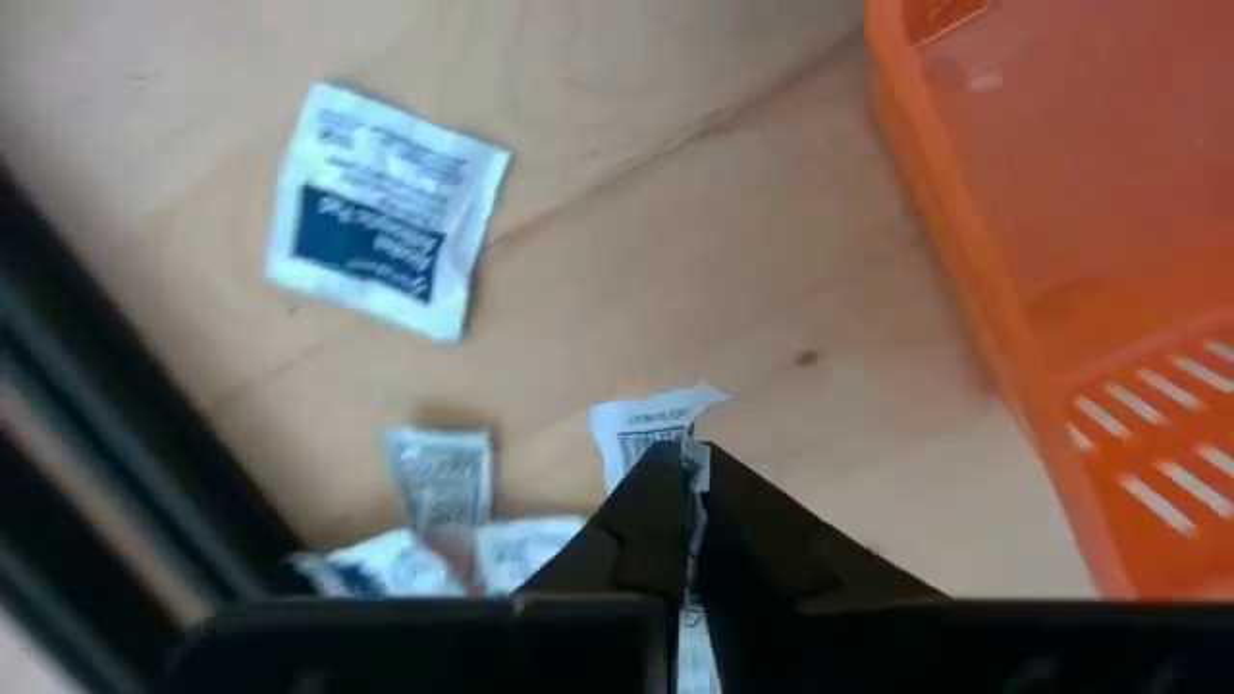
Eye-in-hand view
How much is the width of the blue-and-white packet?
4.9 centimeters.
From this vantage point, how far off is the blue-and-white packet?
14.1 centimeters.
